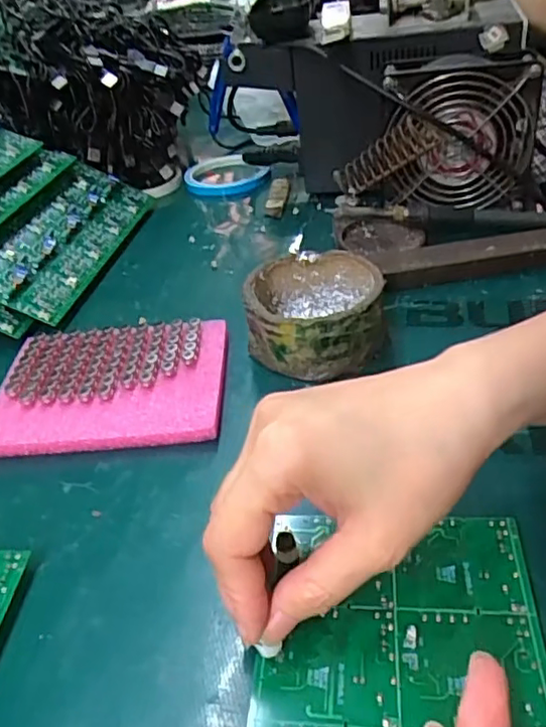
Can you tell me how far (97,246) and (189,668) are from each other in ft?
1.241

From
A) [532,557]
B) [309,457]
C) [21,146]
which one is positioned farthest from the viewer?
[21,146]

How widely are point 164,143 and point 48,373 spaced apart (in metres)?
0.352

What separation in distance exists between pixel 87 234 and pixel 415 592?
411 millimetres

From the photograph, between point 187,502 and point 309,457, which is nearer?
point 309,457

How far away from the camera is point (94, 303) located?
1.550 feet

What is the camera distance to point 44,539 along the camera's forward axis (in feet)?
1.009

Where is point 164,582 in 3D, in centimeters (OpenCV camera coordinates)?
(-4.9, 10.0, 28.0)

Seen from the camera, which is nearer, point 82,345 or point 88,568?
point 88,568

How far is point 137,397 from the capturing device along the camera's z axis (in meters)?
0.372

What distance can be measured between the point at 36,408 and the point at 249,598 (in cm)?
21.1

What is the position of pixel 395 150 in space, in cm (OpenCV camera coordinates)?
(9.9, -17.2, 49.3)

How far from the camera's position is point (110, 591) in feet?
0.915

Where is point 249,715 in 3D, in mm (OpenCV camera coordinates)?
(-9, 130, 227)

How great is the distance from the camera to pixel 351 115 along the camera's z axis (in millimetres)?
583

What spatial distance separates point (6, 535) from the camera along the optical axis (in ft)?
1.029

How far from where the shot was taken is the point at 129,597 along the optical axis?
275 millimetres

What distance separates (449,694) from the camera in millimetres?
223

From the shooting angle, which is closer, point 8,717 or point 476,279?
point 8,717

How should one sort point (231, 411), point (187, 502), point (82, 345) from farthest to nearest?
point (82, 345), point (231, 411), point (187, 502)

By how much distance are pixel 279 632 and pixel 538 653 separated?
97 millimetres

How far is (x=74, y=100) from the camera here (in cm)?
59.7

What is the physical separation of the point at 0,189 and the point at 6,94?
0.160m
